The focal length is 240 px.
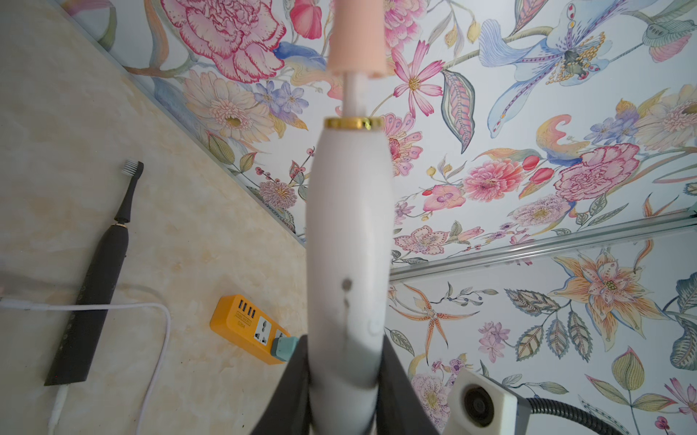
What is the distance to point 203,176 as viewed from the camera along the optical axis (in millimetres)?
402

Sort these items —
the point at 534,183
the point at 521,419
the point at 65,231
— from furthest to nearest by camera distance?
the point at 534,183 > the point at 65,231 > the point at 521,419

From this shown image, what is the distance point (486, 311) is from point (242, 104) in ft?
2.561

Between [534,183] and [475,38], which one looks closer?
[475,38]

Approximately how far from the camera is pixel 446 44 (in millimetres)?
331

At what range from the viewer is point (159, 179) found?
13.11 inches

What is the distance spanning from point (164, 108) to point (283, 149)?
0.190 meters

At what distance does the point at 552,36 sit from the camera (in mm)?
328

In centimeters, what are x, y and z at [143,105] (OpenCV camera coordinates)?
(-27.8, -13.8, 33.7)

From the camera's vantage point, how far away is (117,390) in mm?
242

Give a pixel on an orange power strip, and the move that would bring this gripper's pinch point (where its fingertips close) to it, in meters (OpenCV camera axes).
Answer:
(245, 323), offset (-0.152, 0.109, 0.278)

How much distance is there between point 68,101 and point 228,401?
39.7 centimetres

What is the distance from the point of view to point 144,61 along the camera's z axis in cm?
33.8

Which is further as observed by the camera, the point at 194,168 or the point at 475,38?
the point at 194,168

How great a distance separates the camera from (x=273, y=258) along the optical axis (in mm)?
526

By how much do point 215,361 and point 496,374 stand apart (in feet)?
2.158

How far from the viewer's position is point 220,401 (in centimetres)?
33.9

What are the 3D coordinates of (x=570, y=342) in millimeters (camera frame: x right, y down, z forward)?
(554, 299, 599)
